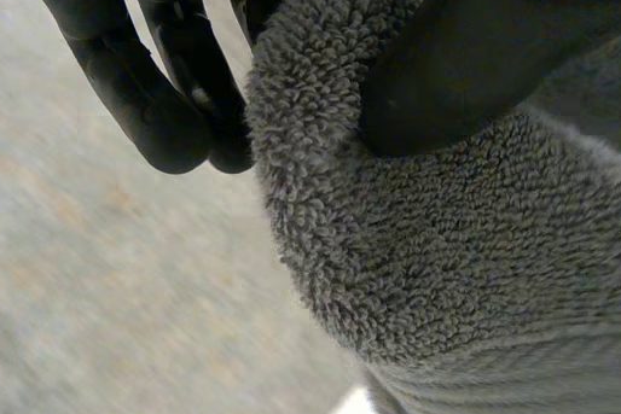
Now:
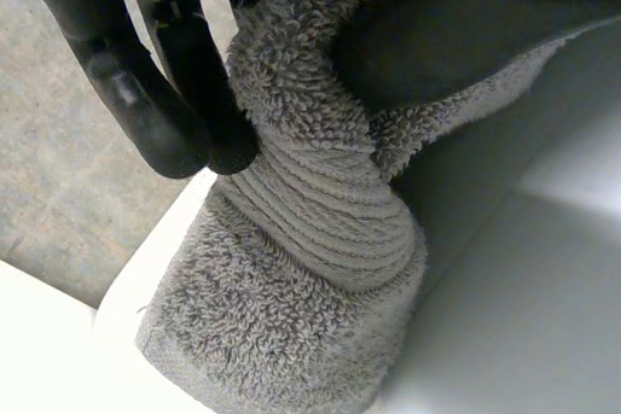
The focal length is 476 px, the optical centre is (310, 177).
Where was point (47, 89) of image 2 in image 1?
[167, 355]
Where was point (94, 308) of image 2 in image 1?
out of view
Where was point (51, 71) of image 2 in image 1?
[174, 337]
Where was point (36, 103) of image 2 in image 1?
[153, 368]
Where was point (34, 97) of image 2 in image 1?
[153, 362]
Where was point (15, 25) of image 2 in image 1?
[150, 291]
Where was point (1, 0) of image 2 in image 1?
[144, 267]
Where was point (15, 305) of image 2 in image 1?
out of view
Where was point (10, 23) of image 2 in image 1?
[146, 288]
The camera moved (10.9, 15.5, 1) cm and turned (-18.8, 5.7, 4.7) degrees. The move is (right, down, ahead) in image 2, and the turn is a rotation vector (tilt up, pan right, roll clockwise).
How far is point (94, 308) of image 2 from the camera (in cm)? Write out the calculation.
Same point in image 1: out of view, so can't triangulate
Estimated depth: about 68.9 cm
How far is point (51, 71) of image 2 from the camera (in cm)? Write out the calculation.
Same point in image 1: (174, 337)
Lens distortion: small
Corrected for the turn = (174, 337) rotated by (18.8, -5.7, -4.7) degrees = (137, 190)
Shift in y = 190 - 71 = 119 px
Pixels from centre = 190 - 177 = 13 px
Depth = (focal length * move down - pixels from centre * move ahead) / shift = (476 * 15.5 - 13 * 1) / 119 = (7378 - 13) / 119 = 7365 / 119 = 61.9 cm
